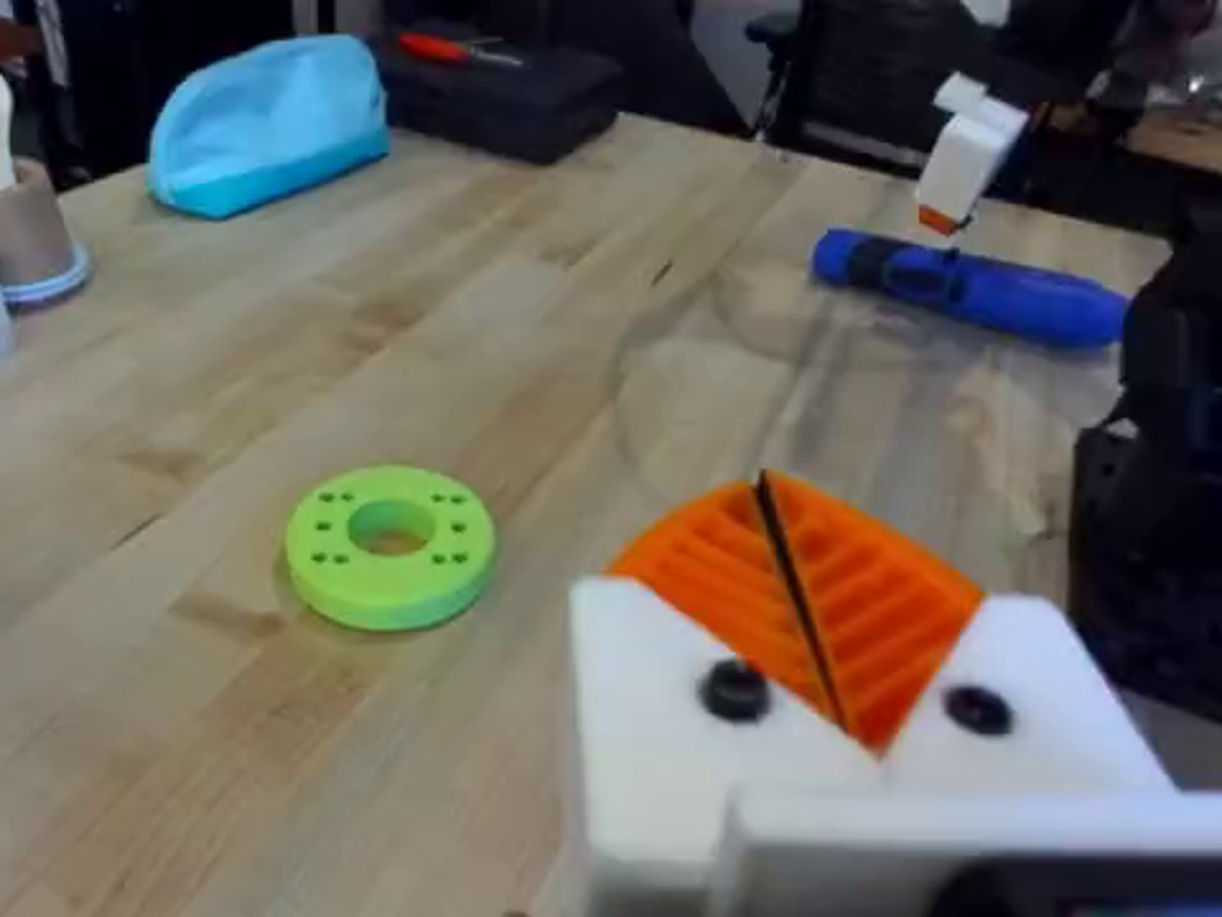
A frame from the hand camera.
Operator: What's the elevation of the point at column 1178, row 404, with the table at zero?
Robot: It's 10.9 centimetres up.
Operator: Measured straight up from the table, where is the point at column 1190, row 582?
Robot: It's 1.8 centimetres up.
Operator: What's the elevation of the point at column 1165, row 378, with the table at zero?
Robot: It's 11.5 centimetres up.
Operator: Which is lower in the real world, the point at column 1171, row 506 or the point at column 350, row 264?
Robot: The point at column 350, row 264 is lower.
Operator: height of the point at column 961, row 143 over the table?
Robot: It's 13.4 centimetres up.
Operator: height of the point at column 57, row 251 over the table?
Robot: Its height is 2.7 centimetres.
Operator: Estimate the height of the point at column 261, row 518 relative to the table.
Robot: It's 0.0 centimetres up.
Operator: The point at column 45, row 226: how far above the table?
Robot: Its height is 4.3 centimetres.
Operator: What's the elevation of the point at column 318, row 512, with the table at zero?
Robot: It's 2.0 centimetres up.
